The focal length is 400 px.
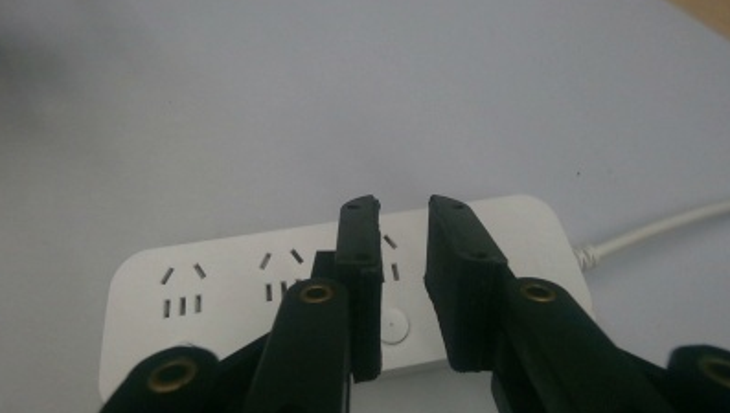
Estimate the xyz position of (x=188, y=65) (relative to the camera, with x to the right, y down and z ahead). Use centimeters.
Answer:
(-11.9, -9.5, 26.4)

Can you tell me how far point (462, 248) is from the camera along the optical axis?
80 mm

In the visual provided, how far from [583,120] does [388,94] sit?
12.5cm

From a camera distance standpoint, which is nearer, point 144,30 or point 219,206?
point 219,206

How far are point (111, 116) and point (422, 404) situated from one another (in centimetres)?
24.2

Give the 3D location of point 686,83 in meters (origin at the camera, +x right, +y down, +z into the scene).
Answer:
(0.217, -0.083, 0.272)

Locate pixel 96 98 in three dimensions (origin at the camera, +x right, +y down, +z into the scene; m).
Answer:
(-0.171, -0.069, 0.249)

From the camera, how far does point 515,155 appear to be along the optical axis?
24.0cm

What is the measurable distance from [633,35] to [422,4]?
0.506 feet

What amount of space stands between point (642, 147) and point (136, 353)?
0.957ft

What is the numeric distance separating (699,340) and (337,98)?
23.3 cm

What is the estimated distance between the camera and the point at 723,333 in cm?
19.8

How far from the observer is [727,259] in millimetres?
215

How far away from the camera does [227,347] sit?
156 mm

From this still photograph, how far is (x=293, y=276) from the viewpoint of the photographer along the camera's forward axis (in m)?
0.170

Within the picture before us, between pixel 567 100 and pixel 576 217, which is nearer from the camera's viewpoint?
pixel 576 217

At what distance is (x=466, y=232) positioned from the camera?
8.7 cm

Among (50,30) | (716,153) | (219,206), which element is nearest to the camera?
(219,206)

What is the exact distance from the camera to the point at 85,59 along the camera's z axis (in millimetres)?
263

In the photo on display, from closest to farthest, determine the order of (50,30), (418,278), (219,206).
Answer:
1. (418,278)
2. (219,206)
3. (50,30)

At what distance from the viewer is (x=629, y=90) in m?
0.267

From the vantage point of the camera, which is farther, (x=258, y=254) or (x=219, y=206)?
(x=219, y=206)

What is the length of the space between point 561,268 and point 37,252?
0.258 m
